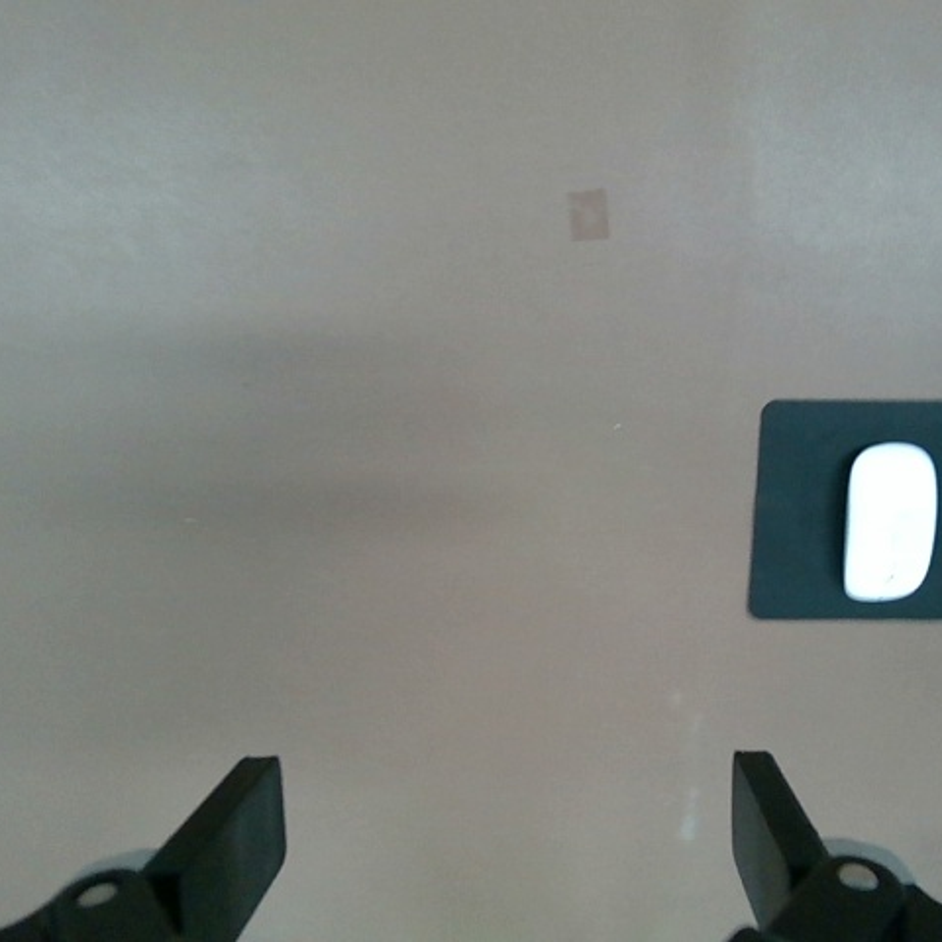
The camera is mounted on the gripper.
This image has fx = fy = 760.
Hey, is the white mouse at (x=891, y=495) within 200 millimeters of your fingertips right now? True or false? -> false
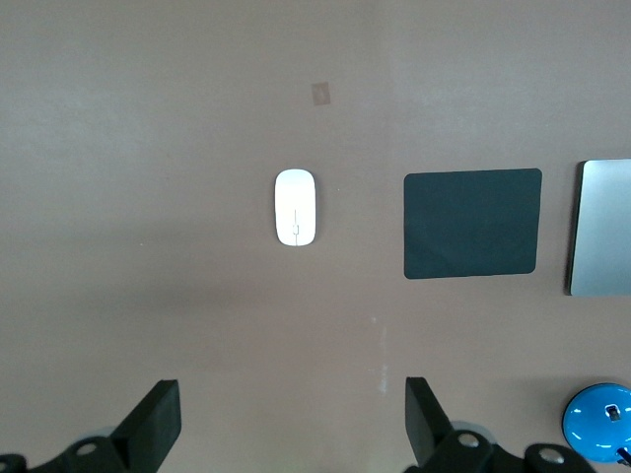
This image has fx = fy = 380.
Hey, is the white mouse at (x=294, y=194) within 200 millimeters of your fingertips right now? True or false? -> false
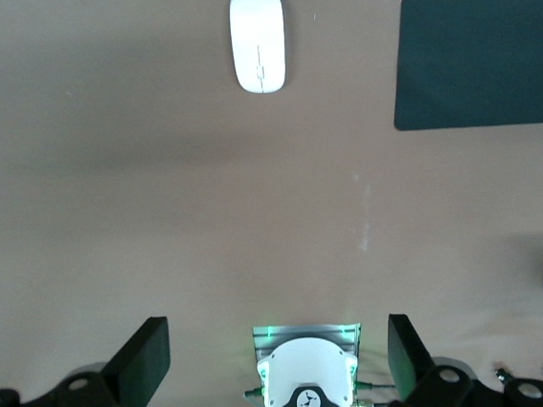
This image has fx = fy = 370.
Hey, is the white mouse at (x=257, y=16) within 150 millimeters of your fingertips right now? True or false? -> false
